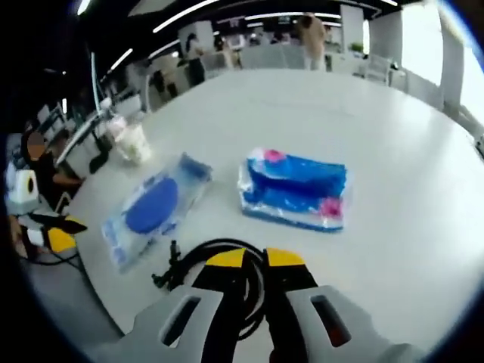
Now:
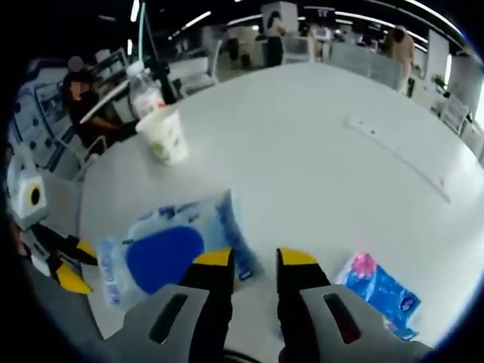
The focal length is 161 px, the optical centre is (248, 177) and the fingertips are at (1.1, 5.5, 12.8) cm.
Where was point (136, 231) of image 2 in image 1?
[130, 202]
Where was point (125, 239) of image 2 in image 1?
[122, 211]
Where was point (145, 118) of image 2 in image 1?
[119, 134]
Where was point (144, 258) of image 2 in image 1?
[140, 213]
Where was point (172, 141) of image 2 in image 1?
[141, 144]
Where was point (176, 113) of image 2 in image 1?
[140, 125]
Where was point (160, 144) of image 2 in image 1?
[134, 146]
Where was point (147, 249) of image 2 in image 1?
[141, 207]
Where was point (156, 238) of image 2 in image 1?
[145, 196]
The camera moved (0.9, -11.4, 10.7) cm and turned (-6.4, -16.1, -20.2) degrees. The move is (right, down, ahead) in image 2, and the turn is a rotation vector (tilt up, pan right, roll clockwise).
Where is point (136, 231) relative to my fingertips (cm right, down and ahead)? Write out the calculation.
Same point in image 1: (130, 202)
Lens distortion: too large to triangulate
Estimated depth ≈ 15.9 cm
Right of the camera ≈ -14.3 cm
Down from the camera ≈ 6.9 cm
From the fingertips = (right, down, depth) - fingertips = (-14.3, 6.9, 15.9) - (1.1, 5.5, 12.8) = (-15.4, 1.4, 3.1) cm
If I closed now, would that point be between the fingertips? no
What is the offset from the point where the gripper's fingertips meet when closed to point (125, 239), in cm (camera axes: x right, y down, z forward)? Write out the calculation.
Same point in image 1: (122, 211)
Lens distortion: too large to triangulate
Estimated depth ≈ 15.3 cm
Right of the camera ≈ -16.3 cm
Down from the camera ≈ 8.1 cm
From the fingertips = (right, down, depth) - fingertips = (-16.3, 8.1, 15.3) - (1.1, 5.5, 12.8) = (-17.4, 2.6, 2.5) cm
If I closed now, would that point be between the fingertips? no
